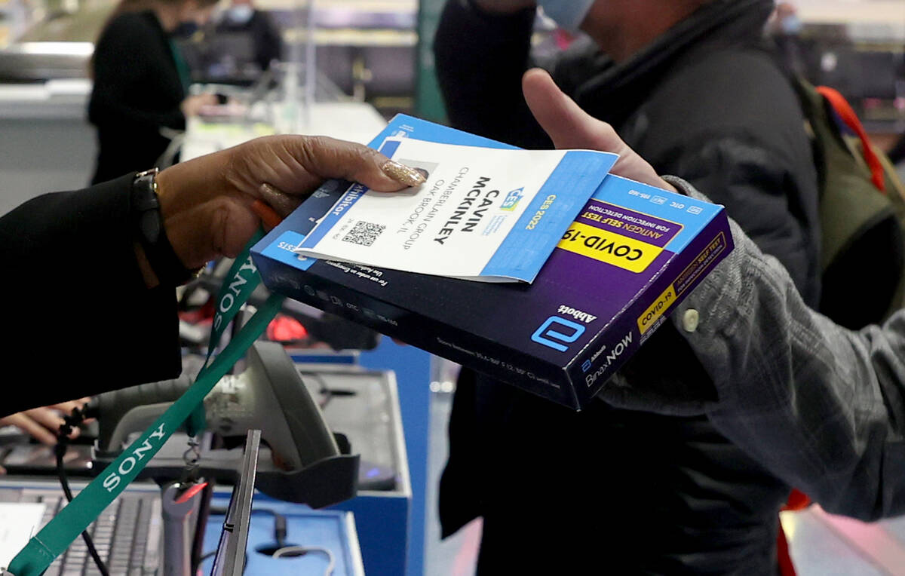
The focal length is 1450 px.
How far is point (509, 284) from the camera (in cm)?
64.2
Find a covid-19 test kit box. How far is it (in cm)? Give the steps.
Pixel: (520, 317)
Endpoints: (267, 281), (730, 249)
Size in pixels = sqrt((730 - 267)**2 + (281 - 249)**2) = 464 px
Physical size ~ 20.5 cm
Depth = focal length * physical size / size in pixels = 1450 * 20.5 / 464 = 64.1 cm
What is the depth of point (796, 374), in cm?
76.9
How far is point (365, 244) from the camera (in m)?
0.668
